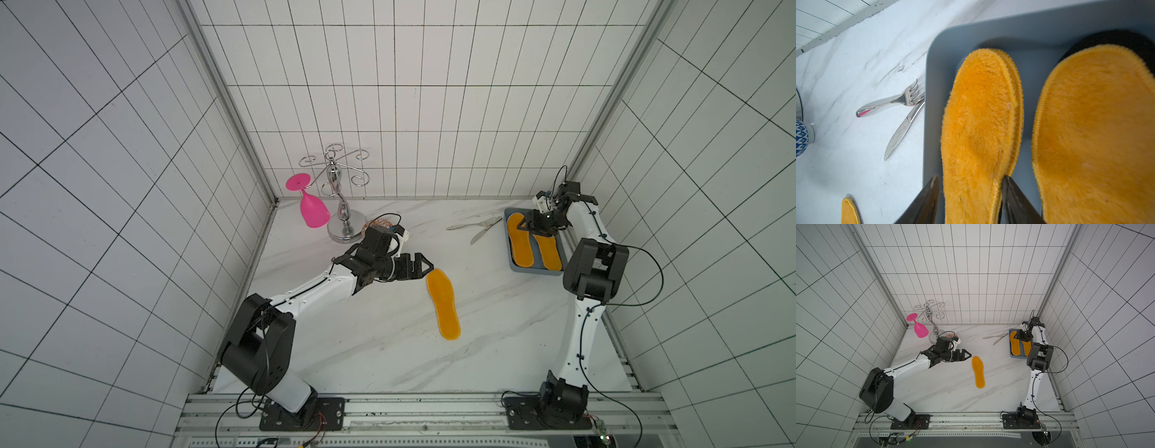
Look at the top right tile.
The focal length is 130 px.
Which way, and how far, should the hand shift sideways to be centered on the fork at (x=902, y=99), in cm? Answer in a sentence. The lateral move that lines the hand up with the fork at (x=902, y=99) is 10.6 cm to the left.
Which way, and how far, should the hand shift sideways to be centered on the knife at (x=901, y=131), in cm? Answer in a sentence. The lateral move that lines the hand up with the knife at (x=901, y=131) is 11.1 cm to the left.
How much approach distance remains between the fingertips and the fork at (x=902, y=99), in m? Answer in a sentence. Ignoring sideways offset, the fork at (x=902, y=99) is ahead of the fingertips along the tool axis by 0.116 m.
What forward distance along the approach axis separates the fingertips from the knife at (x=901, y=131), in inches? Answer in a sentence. The along-axis distance from the fingertips to the knife at (x=901, y=131) works out to 4.0 in.
